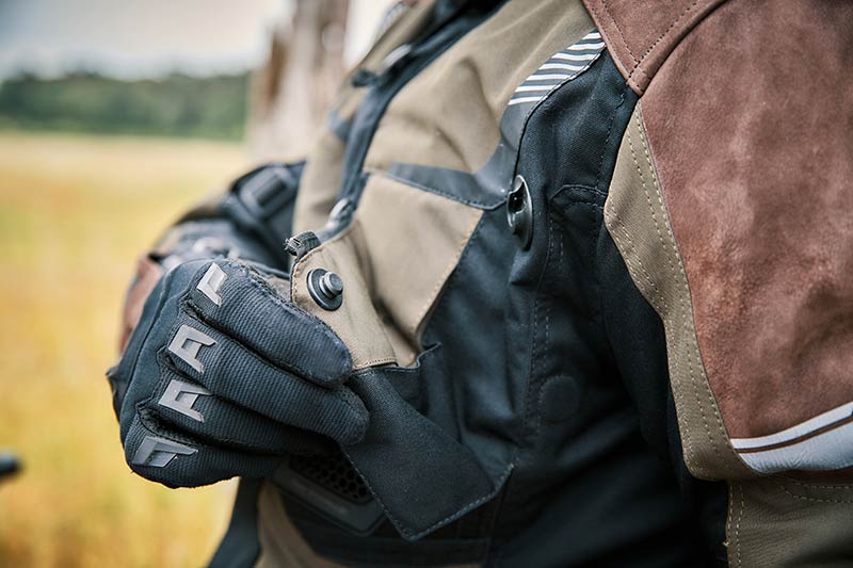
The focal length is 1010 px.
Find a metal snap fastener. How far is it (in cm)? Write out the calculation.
Pixel: (520, 212)
Endpoints: (517, 176), (524, 248)
Size in the image = sqrt((524 - 517)^2 + (248 - 176)^2) = 72 px
Real size: about 3.4 cm
Depth = focal length * real size / size in the image = 1010 * 3.4 / 72 = 47.7 cm
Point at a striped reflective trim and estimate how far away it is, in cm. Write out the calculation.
Pixel: (560, 63)
Endpoints: (510, 106), (600, 38)
Size in the image = sqrt((600 - 510)^2 + (106 - 38)^2) = 113 px
Real size: about 5.2 cm
Depth = focal length * real size / size in the image = 1010 * 5.2 / 113 = 46.5 cm
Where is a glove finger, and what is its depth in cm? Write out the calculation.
Pixel: (263, 384)
Endpoints: (170, 339), (364, 433)
Size in the image = sqrt((364 - 170)^2 + (433 - 339)^2) = 216 px
Real size: about 9.5 cm
Depth = focal length * real size / size in the image = 1010 * 9.5 / 216 = 44.4 cm
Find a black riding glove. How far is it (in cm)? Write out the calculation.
Pixel: (229, 378)
Endpoints: (110, 380), (349, 372)
Size in the image = sqrt((349 - 110)^2 + (380 - 372)^2) = 239 px
Real size: about 10.7 cm
Depth = focal length * real size / size in the image = 1010 * 10.7 / 239 = 45.2 cm
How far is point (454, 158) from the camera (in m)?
0.523
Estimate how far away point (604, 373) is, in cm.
51.4
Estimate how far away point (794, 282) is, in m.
0.401
